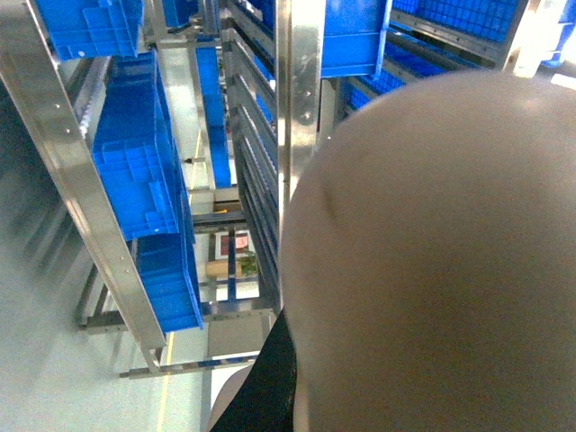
Next, the distance between point (469, 25) and point (91, 139). Measure in inches.
Answer:
43.7
Compute the depth of point (280, 132) in camera coordinates. Measure in inches.
Answer:
34.5
distance camera point (165, 191)
Measure in inches.
Answer:
40.5
